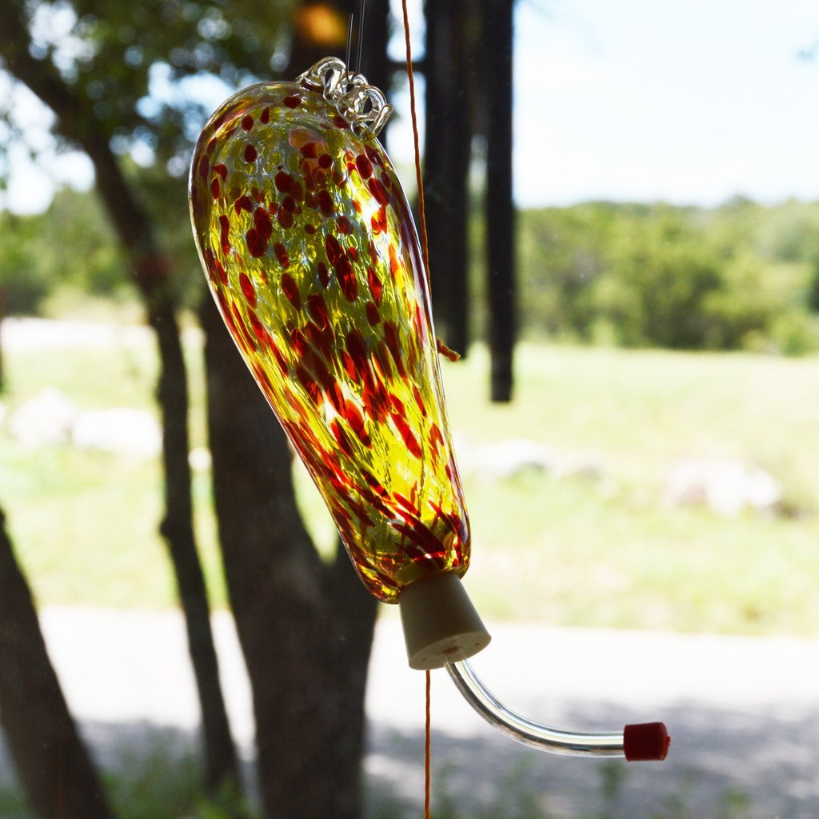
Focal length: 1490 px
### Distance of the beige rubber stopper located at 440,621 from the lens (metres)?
About 0.437 m.

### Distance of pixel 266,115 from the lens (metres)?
About 0.439 m.

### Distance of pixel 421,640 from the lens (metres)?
About 0.438 m.

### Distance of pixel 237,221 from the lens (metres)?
About 0.436 m.

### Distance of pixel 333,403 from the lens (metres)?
About 0.435 m.

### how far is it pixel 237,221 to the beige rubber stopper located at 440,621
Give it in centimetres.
I get 13.2 cm.

